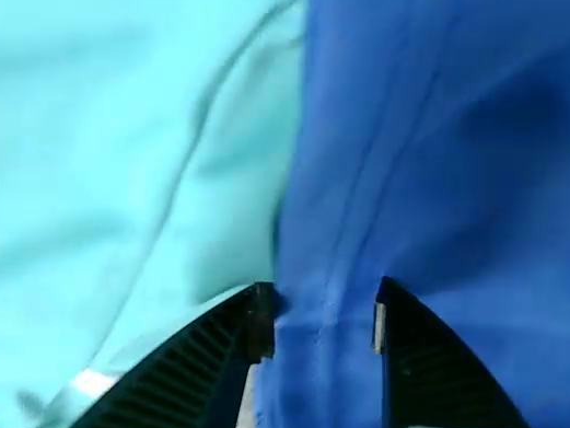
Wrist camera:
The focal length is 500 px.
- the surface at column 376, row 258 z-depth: 12.5 cm
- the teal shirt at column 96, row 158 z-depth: 11.0 cm
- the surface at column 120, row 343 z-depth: 14.3 cm
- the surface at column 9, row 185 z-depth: 11.4 cm
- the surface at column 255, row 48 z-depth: 9.8 cm
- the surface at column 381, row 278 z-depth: 12.9 cm
